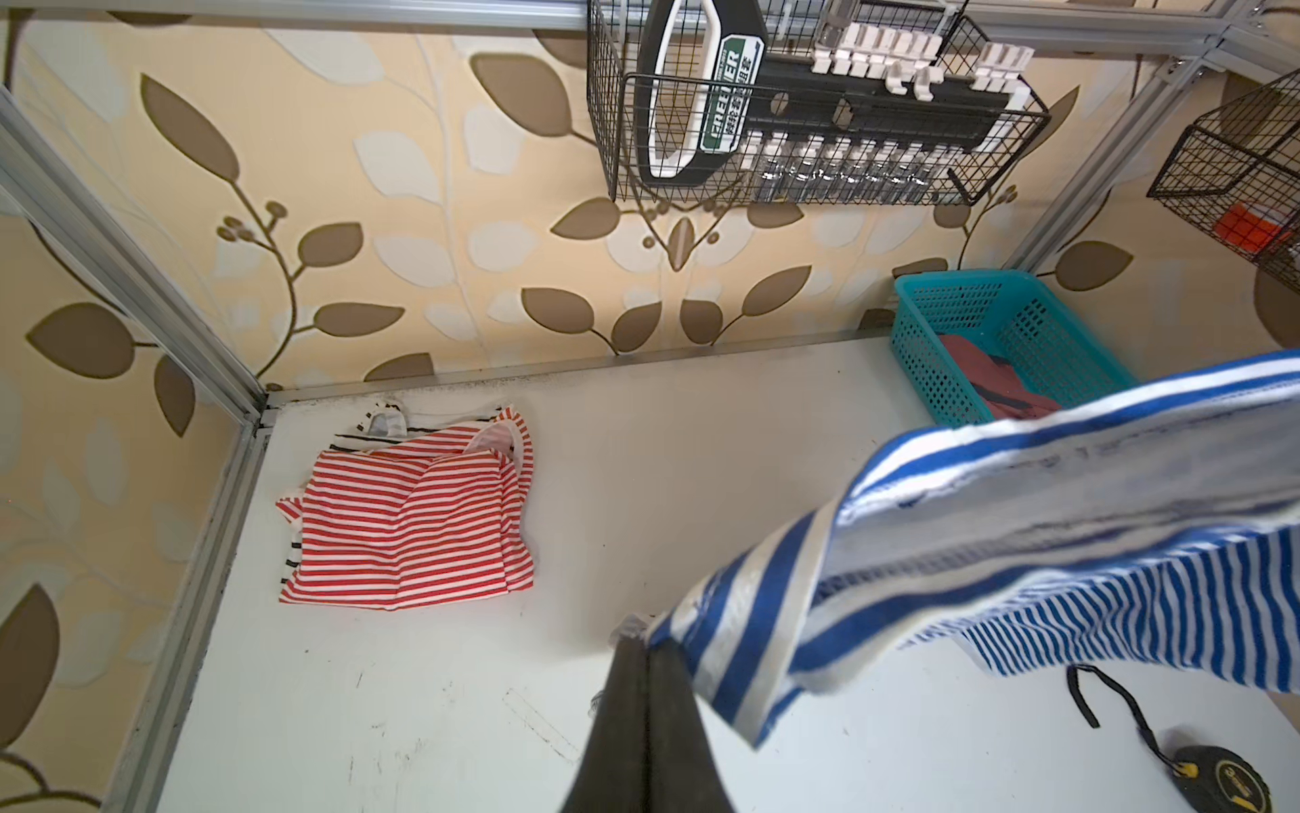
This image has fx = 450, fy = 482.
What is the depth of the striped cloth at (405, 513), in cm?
48.6
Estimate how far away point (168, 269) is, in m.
0.491
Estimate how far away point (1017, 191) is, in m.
0.657
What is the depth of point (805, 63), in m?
0.321
